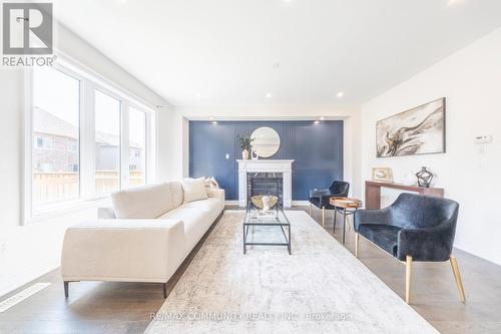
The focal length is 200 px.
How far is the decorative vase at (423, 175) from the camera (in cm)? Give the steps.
Edges: (424, 166), (424, 187)
Actual span ≈ 33.2 cm
Span in the image = 187 - 166 = 21 px
Depth = focal length × actual span / span in the image = 200 × 33.2 / 21 = 316.2 cm
